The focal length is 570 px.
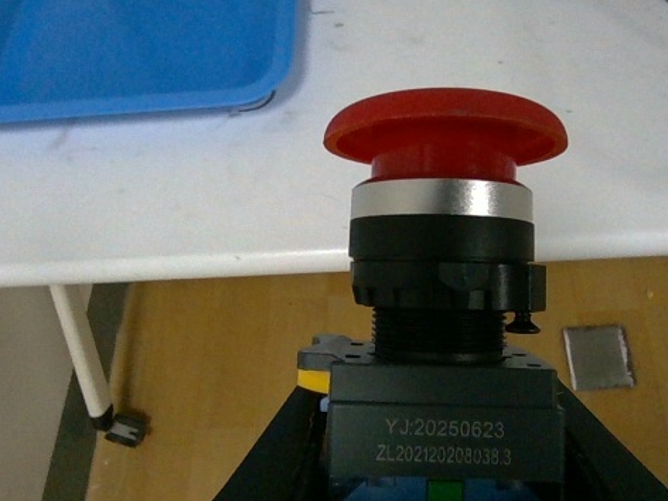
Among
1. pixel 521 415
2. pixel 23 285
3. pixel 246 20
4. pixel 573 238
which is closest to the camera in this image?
pixel 521 415

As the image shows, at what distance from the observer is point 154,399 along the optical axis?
120.9 centimetres

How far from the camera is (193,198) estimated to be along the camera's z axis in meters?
0.380

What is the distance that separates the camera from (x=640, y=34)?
383mm

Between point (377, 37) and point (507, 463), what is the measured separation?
1.273ft

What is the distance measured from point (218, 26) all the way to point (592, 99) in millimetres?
280

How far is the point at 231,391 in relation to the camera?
3.909ft

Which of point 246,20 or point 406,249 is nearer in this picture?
point 406,249

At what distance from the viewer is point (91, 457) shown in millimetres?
1172

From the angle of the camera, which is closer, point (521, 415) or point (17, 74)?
point (521, 415)

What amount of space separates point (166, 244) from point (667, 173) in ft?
1.048

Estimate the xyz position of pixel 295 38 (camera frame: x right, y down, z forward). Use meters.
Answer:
(-0.028, -0.157, 0.419)

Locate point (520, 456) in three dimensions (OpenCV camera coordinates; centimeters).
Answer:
(2.3, 2.6, 6.9)

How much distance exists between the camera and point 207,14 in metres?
0.444

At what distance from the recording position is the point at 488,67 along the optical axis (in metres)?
0.388

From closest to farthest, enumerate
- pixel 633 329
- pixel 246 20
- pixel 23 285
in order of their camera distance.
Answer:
pixel 23 285, pixel 246 20, pixel 633 329

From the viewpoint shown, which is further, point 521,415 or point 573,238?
point 573,238

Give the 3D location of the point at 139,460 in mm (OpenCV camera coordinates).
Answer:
(-389, 422, 1158)

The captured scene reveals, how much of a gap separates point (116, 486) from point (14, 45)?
940 mm

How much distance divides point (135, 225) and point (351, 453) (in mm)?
337

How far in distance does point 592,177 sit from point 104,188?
12.72 inches

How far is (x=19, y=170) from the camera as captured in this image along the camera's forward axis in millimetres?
415

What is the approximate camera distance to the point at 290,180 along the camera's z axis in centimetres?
37.4
